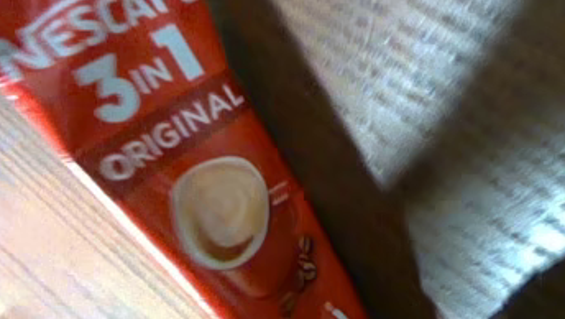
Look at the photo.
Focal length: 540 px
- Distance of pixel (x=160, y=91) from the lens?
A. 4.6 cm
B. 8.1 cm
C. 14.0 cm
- B
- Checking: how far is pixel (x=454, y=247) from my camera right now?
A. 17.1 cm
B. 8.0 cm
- B
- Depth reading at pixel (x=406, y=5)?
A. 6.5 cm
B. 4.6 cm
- A
